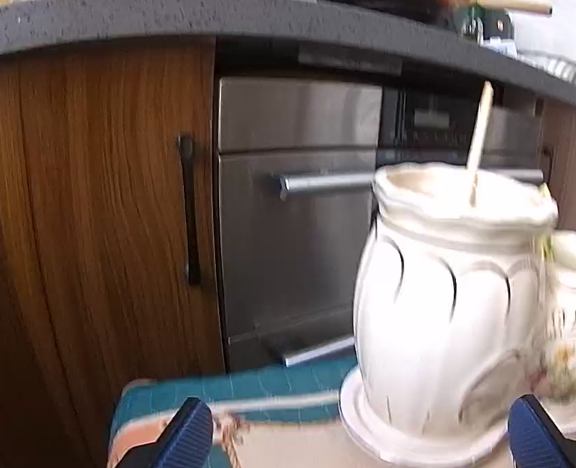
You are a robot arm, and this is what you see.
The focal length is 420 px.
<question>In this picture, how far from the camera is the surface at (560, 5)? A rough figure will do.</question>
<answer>91 centimeters</answer>
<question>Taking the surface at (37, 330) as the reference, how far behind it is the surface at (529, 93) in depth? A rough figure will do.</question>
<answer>31 centimeters</answer>
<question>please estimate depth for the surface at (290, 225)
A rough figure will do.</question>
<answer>47 centimeters</answer>
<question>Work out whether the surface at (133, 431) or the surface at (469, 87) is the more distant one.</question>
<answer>the surface at (469, 87)</answer>
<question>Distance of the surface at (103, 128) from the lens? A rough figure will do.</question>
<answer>35 centimeters</answer>
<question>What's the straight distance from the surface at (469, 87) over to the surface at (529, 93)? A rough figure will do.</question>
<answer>15 centimeters</answer>
